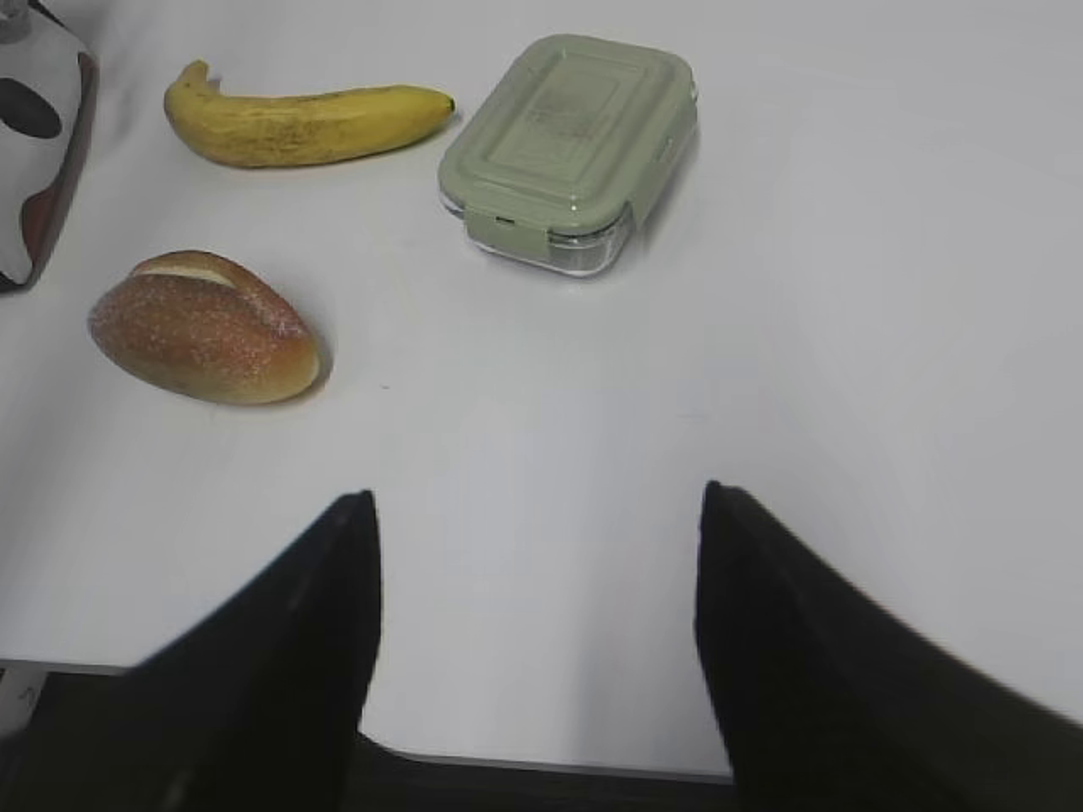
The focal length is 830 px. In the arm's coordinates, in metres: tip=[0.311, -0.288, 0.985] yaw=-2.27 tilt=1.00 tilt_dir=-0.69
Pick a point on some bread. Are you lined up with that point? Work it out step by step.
Bread: at (193, 322)
Where the gripper would land if lowered vertically: (536, 773)
Gap right in the image ≈ -0.152 m
Gap up in the image ≈ 0.183 m
Image right, in the arm's axes = (cos(yaw), sin(yaw)) = (cos(-2.27), sin(-2.27)) = (-0.644, -0.765)
Image up, in the arm's axes = (-sin(yaw), cos(yaw)) = (0.765, -0.644)
Move = gap right · image right + gap up · image up = -0.152 · (-0.644, -0.765) + 0.183 · (0.765, -0.644) = (0.238, -0.002) m
Target = tip + move = (0.311, -0.288) + (0.238, -0.002) = (0.549, -0.290) m
Distance to move = √(0.238² + (-0.002)²) = 0.238 m
Lined up (within 0.02 m)? 0.238 ≥ 0.02, so no
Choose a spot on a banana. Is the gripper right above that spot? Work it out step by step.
Banana: at (239, 131)
Where the gripper would land if lowered vertically: (536, 773)
Gap right in the image ≈ -0.170 m
Gap up in the image ≈ 0.347 m
Image right, in the arm's axes = (cos(yaw), sin(yaw)) = (cos(-2.27), sin(-2.27)) = (-0.644, -0.765)
Image up, in the arm's axes = (-sin(yaw), cos(yaw)) = (0.765, -0.644)
Move = gap right · image right + gap up · image up = -0.170 · (-0.644, -0.765) + 0.347 · (0.765, -0.644) = (0.375, -0.093) m
Target = tip + move = (0.311, -0.288) + (0.375, -0.093) = (0.686, -0.381) m
Distance to move = √(0.375² + (-0.093)²) = 0.386 m
Lined up (within 0.02 m)? 0.386 ≥ 0.02, so no
